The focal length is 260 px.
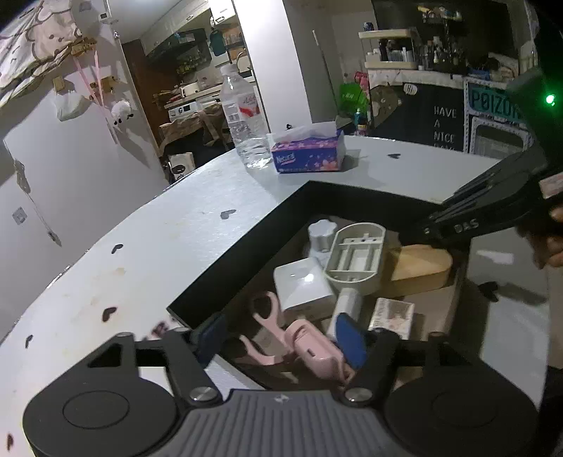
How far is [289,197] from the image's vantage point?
10.10 inches

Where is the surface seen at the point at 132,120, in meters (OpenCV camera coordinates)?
(-0.621, -0.571, 0.862)

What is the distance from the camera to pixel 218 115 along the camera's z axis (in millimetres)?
1069

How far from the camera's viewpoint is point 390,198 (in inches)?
8.88

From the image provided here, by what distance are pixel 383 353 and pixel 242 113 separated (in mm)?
485

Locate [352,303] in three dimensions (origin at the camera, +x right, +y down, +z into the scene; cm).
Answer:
(5.5, 3.6, 19.5)

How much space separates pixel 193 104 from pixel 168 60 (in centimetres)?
105.7

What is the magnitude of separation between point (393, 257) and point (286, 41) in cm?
174.2

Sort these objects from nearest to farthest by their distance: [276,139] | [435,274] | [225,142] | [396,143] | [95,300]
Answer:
[435,274]
[95,300]
[276,139]
[396,143]
[225,142]

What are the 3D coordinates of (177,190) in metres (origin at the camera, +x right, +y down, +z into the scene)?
(-0.227, -0.146, 0.536)

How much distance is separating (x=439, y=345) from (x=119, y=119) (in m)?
1.160

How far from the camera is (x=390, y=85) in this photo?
1201 mm

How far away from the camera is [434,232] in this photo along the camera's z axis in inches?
7.42

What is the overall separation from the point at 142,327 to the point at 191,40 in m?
2.999

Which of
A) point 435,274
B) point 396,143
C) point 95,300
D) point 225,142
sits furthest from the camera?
point 225,142

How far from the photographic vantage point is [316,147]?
0.404 meters

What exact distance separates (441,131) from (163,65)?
3.132 meters

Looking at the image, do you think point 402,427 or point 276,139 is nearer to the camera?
point 402,427

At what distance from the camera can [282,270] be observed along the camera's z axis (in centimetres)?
23.7

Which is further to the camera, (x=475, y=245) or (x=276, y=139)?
(x=276, y=139)

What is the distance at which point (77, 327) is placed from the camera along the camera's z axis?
0.921ft

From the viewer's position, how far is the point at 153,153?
1006 mm

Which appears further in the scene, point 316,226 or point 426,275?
point 316,226
